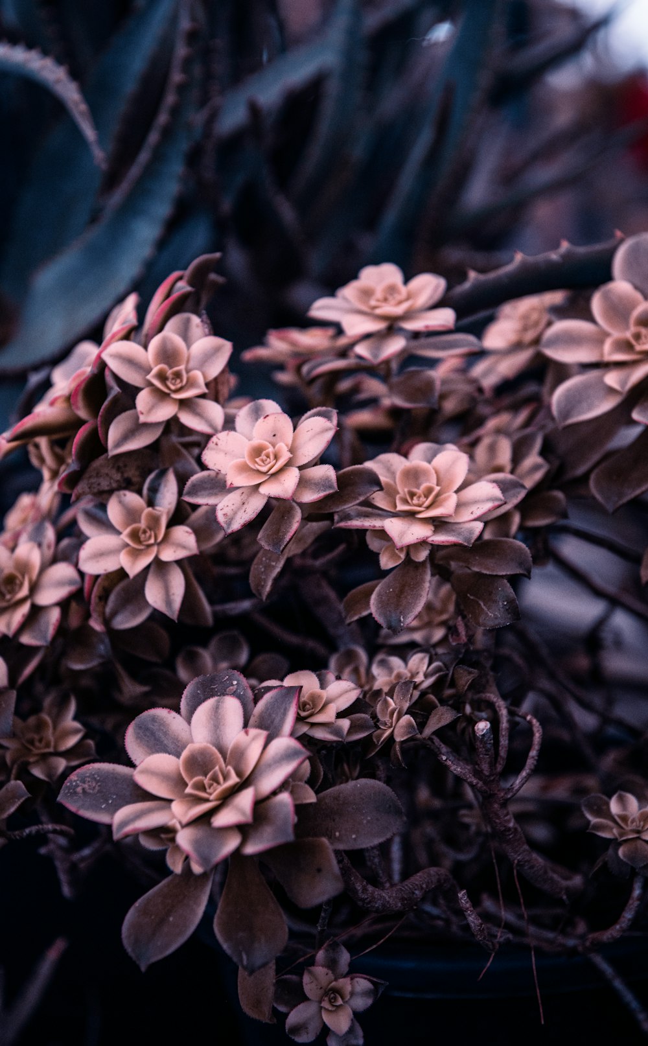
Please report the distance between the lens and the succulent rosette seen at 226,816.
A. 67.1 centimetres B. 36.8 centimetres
B
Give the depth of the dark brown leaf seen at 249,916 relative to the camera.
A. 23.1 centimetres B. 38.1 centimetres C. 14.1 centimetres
B
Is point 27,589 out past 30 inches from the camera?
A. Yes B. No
B
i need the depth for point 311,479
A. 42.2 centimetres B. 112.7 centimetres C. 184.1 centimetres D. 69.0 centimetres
A
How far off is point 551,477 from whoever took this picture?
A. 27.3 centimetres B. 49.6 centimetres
B
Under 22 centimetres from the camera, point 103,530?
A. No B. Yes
A
